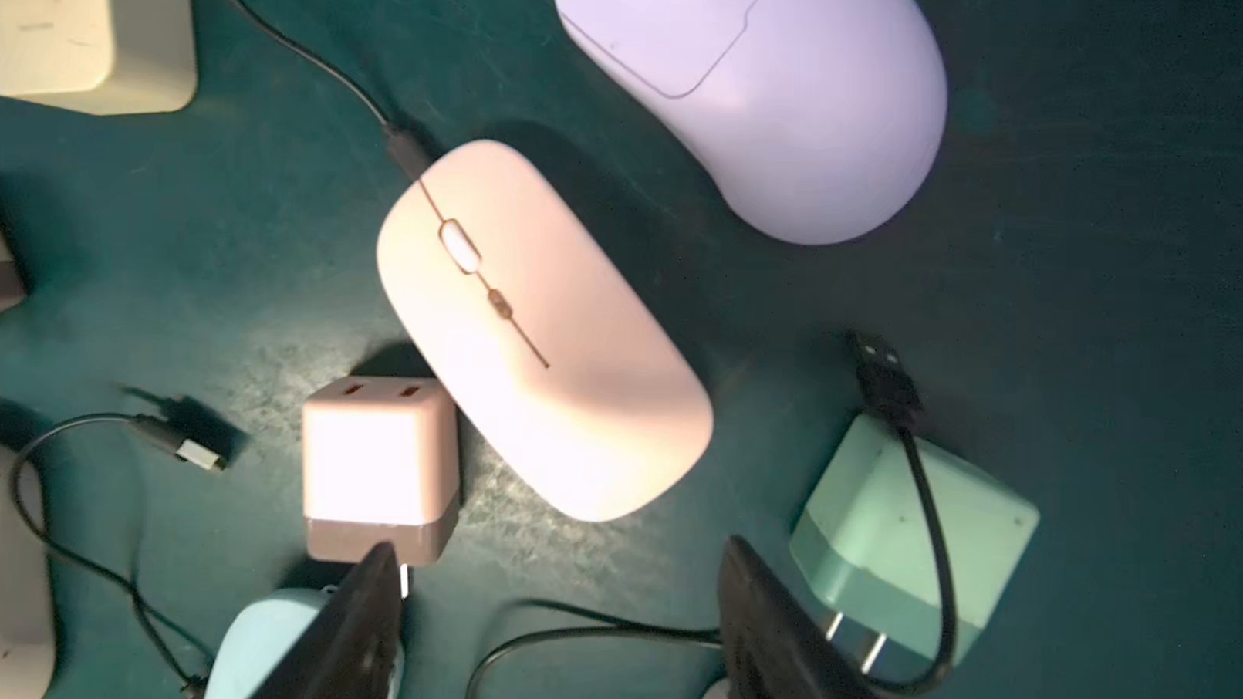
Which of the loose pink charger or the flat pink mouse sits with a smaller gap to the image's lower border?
the loose pink charger
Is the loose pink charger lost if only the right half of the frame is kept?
yes
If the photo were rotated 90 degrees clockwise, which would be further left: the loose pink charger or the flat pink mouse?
the loose pink charger
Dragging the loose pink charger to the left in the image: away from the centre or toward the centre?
away from the centre
